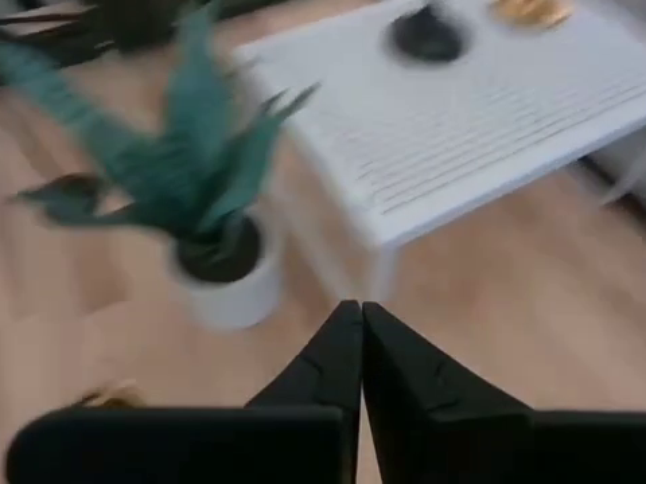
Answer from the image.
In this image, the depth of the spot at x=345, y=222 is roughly four hundred sixty-three millimetres.
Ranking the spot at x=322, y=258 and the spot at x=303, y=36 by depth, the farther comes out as the spot at x=322, y=258.
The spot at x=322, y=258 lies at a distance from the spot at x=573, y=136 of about two hundred thirty-nine millimetres.
